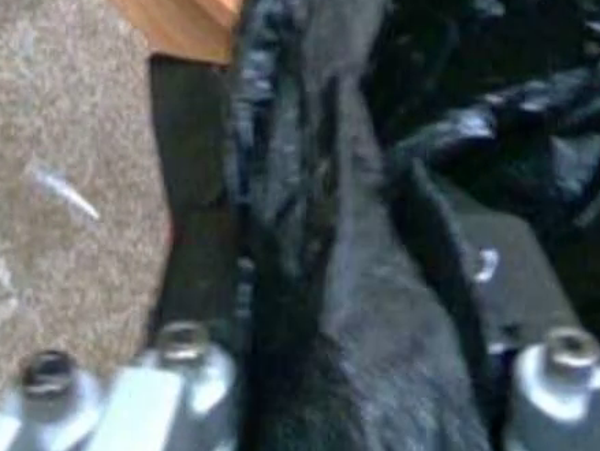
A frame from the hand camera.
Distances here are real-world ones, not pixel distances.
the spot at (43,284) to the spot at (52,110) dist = 101 mm
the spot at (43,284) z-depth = 377 mm
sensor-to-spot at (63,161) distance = 418 mm
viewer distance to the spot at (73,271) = 388 mm
